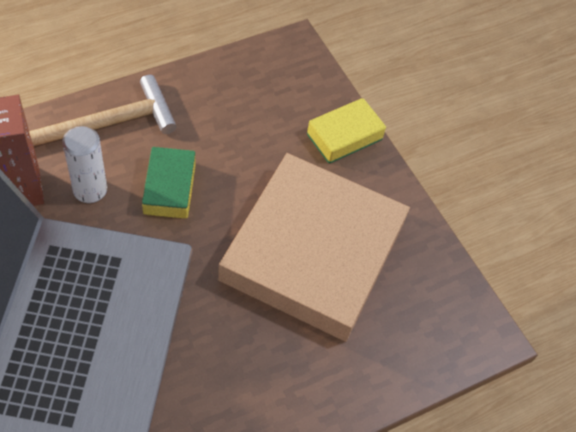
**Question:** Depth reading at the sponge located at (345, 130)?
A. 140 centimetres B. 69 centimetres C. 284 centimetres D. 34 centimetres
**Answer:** A

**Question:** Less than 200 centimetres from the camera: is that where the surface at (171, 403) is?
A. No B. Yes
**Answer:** B

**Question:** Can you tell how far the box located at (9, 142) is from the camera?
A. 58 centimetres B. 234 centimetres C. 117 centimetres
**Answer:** C

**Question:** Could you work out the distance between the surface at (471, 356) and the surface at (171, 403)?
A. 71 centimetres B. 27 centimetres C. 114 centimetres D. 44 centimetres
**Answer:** D

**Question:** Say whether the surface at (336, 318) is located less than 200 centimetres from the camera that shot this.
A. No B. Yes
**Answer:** B

